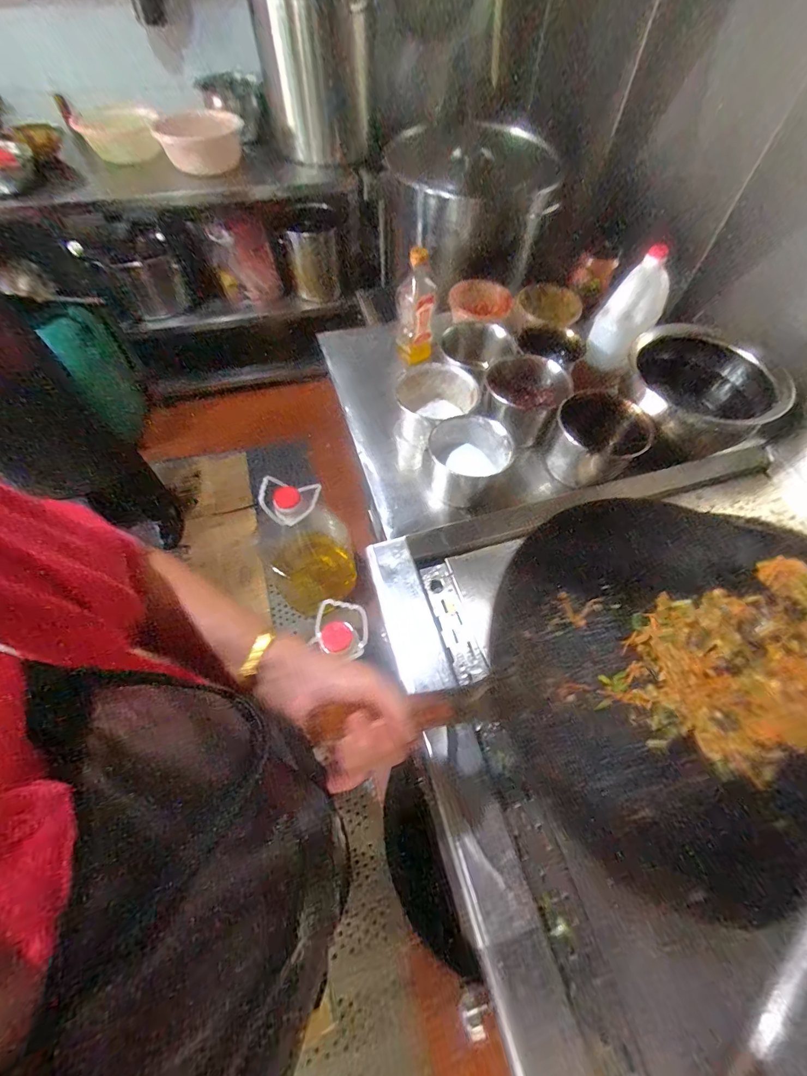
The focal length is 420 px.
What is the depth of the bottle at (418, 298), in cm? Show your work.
Edge pixels: (415, 246), (415, 365)
Physical size ≈ 25.6 cm
Size in pixels = 365 - 246 = 119 px
Distance from the camera = focal length · physical size / size in pixels = 420 · 25.6 / 119 = 90.4 cm
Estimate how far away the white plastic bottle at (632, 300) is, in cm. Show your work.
Edge pixels: (668, 249), (584, 360)
Physical size ≈ 26.2 cm
Size in pixels = √((668 - 584)² + (360 - 249)²) = 139 px
Distance from the camera = focal length · physical size / size in pixels = 420 · 26.2 / 139 = 79.2 cm
